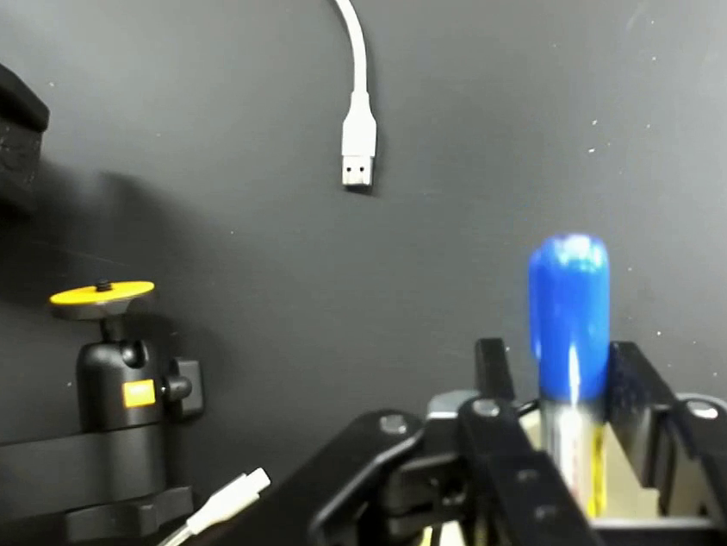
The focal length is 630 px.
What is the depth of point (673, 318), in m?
0.272
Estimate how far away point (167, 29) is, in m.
0.281
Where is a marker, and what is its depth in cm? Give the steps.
Location: (568, 264)
Endpoints: (538, 375), (605, 375)
Size in the image = 605 - 538 = 67 px
Real size ~ 1.7 cm
Depth = focal length * real size / size in the image = 630 * 1.7 / 67 = 16.0 cm
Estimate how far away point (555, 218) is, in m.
0.276
